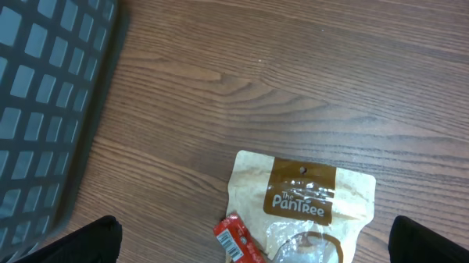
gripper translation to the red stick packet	left 0.8 inches, down 5.5 inches and forward 5.3 inches
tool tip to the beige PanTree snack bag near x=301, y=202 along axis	5.8 inches
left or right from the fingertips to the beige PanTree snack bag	right
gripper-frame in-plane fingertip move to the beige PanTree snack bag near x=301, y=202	right 2.2 inches and down 4.3 inches
